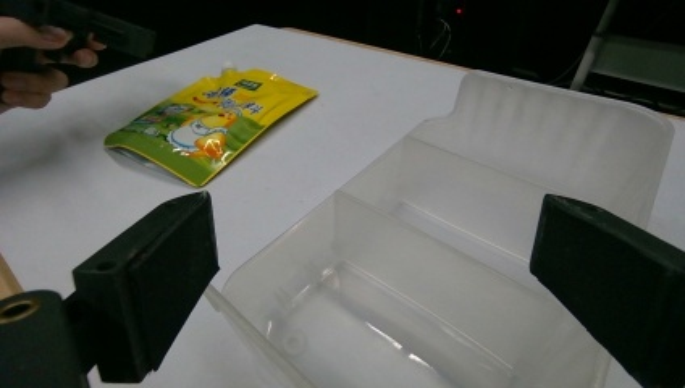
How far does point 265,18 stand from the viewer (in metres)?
1.187

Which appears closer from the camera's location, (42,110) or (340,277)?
(340,277)

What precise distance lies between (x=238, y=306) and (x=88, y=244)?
162 millimetres

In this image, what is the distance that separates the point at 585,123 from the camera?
8.72 inches

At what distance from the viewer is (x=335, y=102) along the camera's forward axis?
0.417 m

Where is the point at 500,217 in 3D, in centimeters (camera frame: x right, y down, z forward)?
(10.4, 1.6, 23.0)

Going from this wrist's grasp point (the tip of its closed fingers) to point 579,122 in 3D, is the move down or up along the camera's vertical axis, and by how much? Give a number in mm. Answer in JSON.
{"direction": "up", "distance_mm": 52}

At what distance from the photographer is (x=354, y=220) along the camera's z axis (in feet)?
0.671

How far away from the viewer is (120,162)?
0.346 metres

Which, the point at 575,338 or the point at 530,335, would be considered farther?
the point at 530,335

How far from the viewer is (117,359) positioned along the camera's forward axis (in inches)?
2.46

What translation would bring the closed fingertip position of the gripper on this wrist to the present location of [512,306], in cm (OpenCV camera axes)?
(6.9, 4.5, 4.6)

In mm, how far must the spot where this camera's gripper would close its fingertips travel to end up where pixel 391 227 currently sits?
77

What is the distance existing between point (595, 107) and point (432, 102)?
8.11 inches

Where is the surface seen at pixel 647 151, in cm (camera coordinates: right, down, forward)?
(17.3, -2.4, 19.7)

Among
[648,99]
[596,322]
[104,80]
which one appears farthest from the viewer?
[648,99]

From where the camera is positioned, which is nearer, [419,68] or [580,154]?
[580,154]

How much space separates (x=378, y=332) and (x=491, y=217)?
107mm

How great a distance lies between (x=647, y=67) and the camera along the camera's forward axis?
1.297 m

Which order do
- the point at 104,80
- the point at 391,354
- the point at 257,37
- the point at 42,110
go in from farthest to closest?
1. the point at 257,37
2. the point at 104,80
3. the point at 42,110
4. the point at 391,354

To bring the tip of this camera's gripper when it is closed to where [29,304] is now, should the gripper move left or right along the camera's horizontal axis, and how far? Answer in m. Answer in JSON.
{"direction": "left", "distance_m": 0.059}

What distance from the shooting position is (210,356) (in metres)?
0.197

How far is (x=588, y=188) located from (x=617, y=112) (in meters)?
0.051

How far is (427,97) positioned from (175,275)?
0.393m

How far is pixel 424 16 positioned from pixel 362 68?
1.475 meters

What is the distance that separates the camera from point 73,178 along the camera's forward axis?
329 millimetres

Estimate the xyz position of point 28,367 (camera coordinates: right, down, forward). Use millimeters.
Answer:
(-40, 22, 45)
